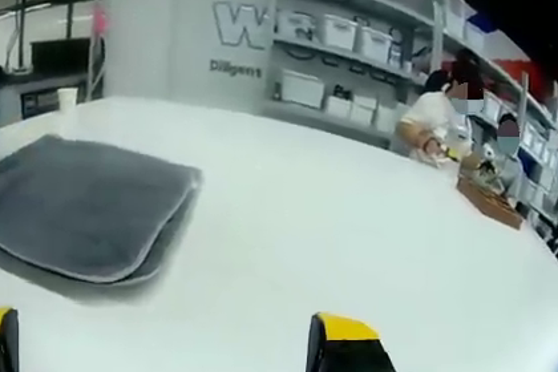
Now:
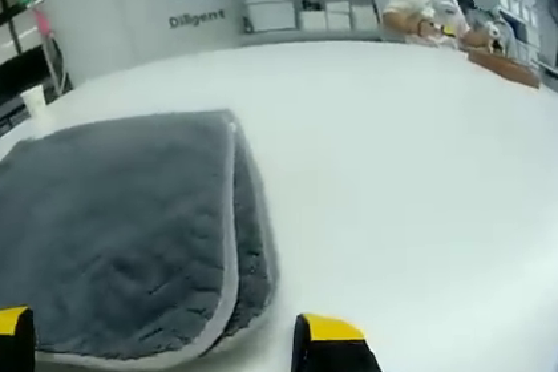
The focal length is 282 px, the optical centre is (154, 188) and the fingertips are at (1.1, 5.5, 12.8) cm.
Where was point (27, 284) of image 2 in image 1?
[33, 228]
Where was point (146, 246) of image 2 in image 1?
[108, 233]
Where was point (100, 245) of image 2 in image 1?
[83, 224]
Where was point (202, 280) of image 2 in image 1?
[125, 257]
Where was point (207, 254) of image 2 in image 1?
[134, 247]
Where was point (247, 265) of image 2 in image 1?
[150, 259]
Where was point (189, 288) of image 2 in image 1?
[117, 258]
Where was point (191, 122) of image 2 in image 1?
[169, 172]
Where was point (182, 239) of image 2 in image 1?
[127, 237]
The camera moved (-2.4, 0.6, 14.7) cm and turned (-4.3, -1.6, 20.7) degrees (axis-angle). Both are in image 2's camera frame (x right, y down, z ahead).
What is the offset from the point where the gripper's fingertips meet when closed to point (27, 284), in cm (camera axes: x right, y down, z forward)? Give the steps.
Same point in image 1: (33, 228)
Lens distortion: large, but it has little effect on this depth
Corrected for the turn = (33, 228) rotated by (4.3, 1.6, -20.7) degrees = (61, 244)
Parallax in y = 244 - 284 = -40 px
Pixels from centre = 244 - 188 = 56 px
Depth = (focal length * move down - pixels from centre * move ahead) / parallax = (282 * 0.6 - 56 * 14.7) / (-40) = (169.2 - 823.2) / (-40) = -654 / (-40) = 16.4 cm
Right of the camera ≈ -8.4 cm
Down from the camera ≈ 6.4 cm
From the fingertips = (right, down, depth) - fingertips = (-8.4, 6.4, 16.4) - (1.1, 5.5, 12.8) = (-9.5, 0.9, 3.6) cm
Between the fingers? no
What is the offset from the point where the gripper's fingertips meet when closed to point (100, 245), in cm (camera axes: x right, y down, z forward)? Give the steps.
Same point in image 1: (83, 224)
Lens distortion: too large to triangulate
Depth by eye ≈ 18.9 cm
Right of the camera = (x - centre x) * depth / focal length = (100 - 154) * 18.9 / 282 = -3.6 cm
Down from the camera = (y - centre y) * depth / focal length = (245 - 188) * 18.9 / 282 = 3.8 cm
From the fingertips = (right, down, depth) - fingertips = (-3.6, 3.8, 18.9) - (1.1, 5.5, 12.8) = (-4.7, -1.7, 6.1) cm
Between the fingers? no
